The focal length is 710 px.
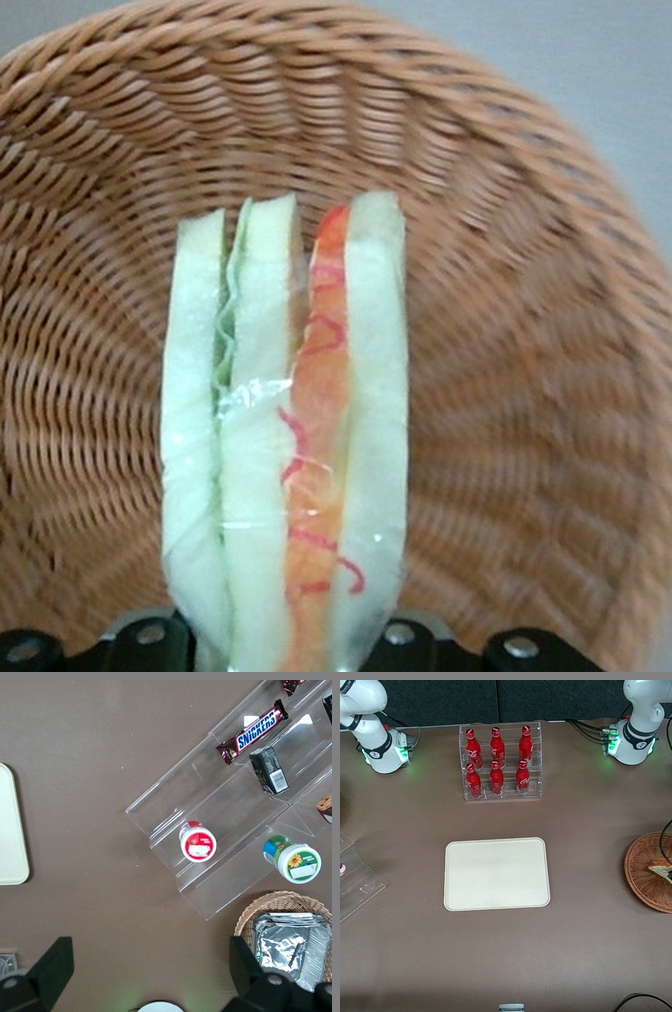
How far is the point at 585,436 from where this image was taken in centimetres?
24.7

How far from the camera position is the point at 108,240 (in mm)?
265

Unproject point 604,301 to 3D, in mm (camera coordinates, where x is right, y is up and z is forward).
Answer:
(82, 11, 215)

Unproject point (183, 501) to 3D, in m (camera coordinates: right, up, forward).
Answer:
(-0.026, -0.028, 0.121)

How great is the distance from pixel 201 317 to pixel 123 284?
5.79 inches

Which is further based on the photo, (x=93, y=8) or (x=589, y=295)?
(x=93, y=8)

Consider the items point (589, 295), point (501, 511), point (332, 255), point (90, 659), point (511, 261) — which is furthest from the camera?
point (501, 511)

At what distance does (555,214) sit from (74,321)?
180 millimetres

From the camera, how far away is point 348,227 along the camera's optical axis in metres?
0.138

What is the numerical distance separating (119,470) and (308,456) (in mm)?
185

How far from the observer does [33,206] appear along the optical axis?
0.841 ft

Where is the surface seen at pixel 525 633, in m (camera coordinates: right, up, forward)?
(0.031, -0.048, 0.113)

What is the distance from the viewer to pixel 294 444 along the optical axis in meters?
0.120

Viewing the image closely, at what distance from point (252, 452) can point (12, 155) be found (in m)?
0.164

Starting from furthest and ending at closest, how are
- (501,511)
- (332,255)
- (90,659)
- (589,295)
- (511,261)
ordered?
(501,511) > (511,261) > (589,295) > (332,255) > (90,659)

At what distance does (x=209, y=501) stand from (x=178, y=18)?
0.489 feet

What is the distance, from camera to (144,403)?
10.88 inches

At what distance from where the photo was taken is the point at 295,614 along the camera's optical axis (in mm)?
112

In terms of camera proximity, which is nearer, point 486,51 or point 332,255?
point 332,255

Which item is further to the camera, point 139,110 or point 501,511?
point 501,511

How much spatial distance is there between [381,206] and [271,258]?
0.081ft

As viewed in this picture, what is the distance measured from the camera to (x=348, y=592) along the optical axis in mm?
114

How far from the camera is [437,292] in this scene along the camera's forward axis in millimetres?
253
